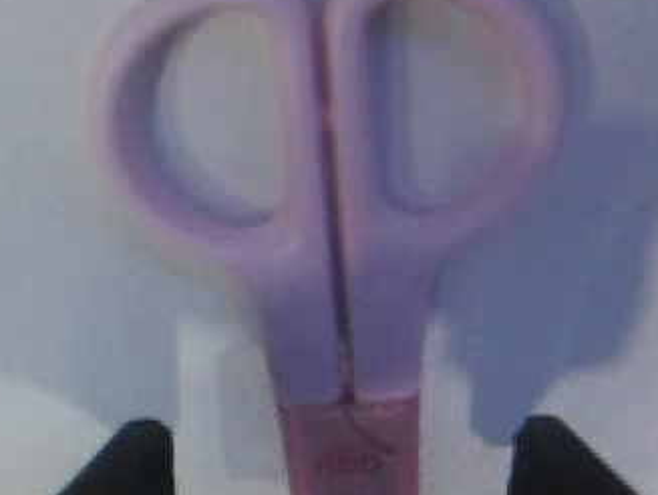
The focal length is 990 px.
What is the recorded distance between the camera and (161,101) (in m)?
0.114

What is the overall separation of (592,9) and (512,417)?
54 millimetres

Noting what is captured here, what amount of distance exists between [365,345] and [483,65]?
36mm

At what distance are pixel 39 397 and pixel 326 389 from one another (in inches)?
1.53

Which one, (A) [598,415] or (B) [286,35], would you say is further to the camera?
(A) [598,415]

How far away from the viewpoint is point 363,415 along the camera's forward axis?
123mm

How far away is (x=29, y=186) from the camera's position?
119 millimetres

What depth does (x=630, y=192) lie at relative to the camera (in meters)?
0.119

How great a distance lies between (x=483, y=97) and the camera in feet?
0.376

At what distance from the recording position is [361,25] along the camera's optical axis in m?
0.109

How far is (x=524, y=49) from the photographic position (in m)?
0.111

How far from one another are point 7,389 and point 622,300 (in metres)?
0.080

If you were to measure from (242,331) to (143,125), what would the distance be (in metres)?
0.030

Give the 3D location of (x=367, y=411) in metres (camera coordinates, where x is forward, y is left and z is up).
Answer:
(0.123, -0.005, -0.020)

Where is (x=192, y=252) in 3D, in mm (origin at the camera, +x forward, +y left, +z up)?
(121, 17, -1)

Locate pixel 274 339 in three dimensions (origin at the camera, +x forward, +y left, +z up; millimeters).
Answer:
(121, 7, -11)

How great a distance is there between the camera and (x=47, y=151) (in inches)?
4.61

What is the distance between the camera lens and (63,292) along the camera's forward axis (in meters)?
0.125

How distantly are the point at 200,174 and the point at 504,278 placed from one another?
0.131 ft
